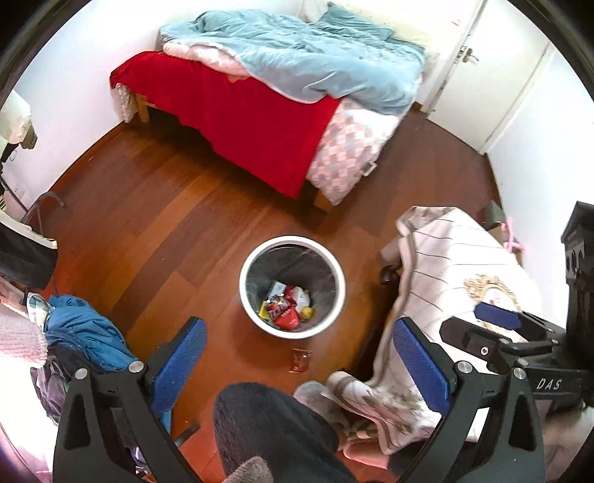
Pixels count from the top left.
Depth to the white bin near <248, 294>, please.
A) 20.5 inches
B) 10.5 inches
A
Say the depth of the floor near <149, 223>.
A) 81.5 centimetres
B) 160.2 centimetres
A
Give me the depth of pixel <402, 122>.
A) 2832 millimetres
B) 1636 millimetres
B
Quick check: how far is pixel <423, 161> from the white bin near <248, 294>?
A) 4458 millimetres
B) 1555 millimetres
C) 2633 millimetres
B
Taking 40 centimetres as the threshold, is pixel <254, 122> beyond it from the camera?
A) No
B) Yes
B
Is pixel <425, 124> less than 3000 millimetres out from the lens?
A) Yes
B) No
A
